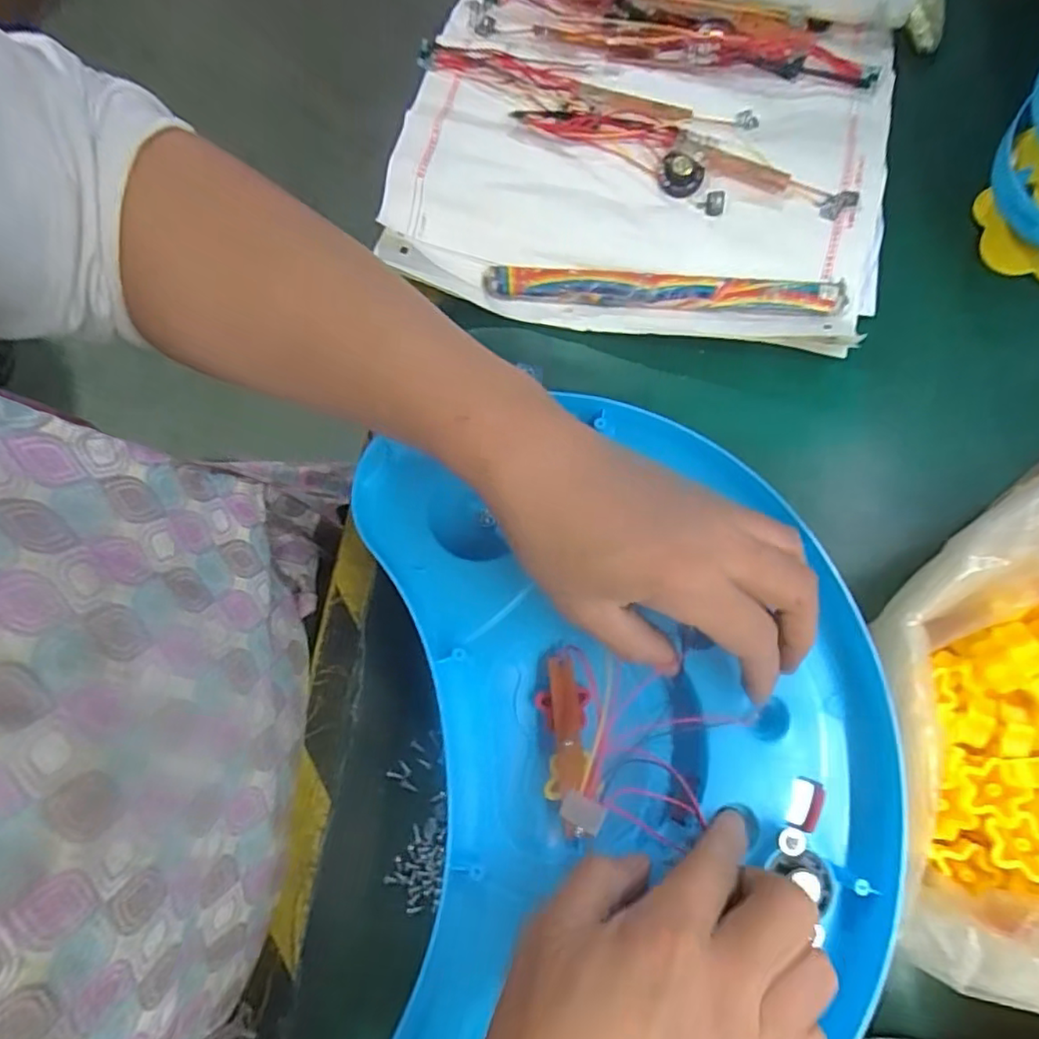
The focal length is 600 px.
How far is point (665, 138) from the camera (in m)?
0.367
